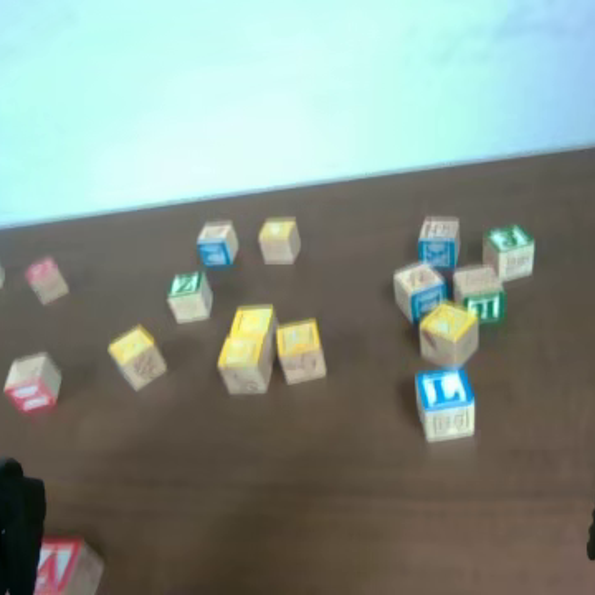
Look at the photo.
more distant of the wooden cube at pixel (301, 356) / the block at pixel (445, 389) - The wooden cube.
